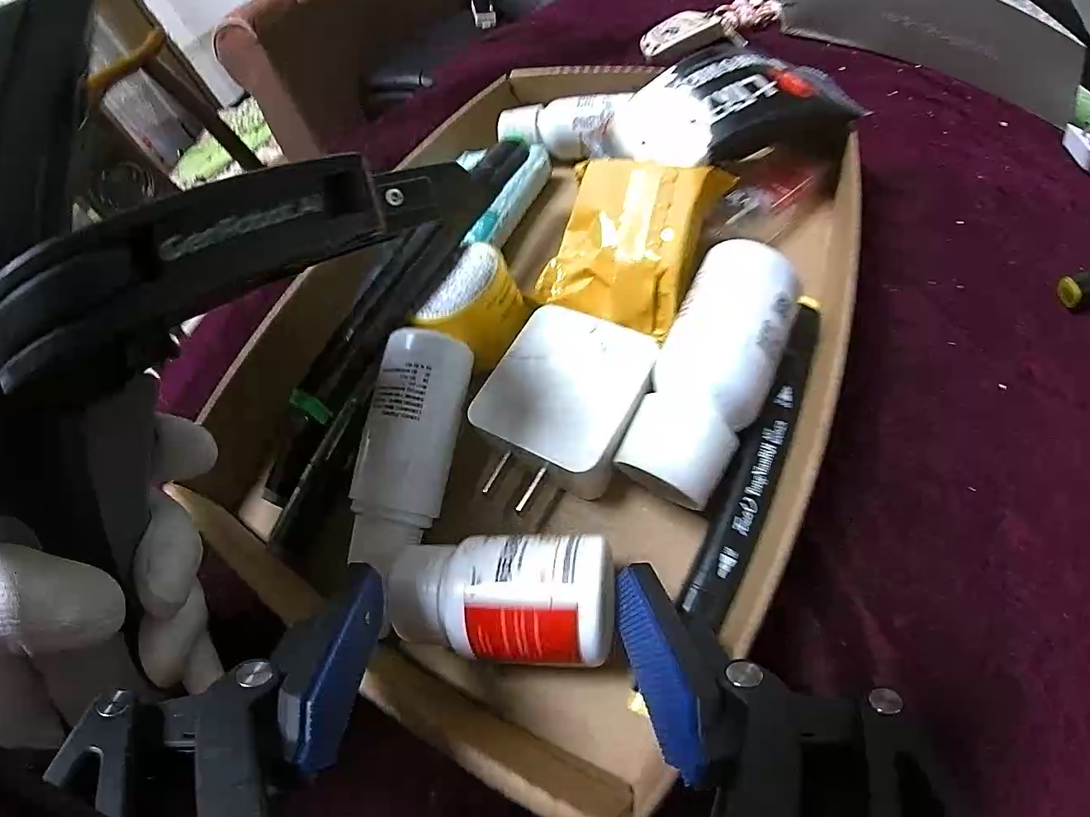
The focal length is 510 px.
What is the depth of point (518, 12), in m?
1.049
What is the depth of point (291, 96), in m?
0.928
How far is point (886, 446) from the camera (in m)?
0.130
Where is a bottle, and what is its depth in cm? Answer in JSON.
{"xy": [533, 600], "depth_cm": 11.6}
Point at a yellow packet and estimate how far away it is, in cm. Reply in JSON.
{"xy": [625, 265], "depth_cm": 15.3}
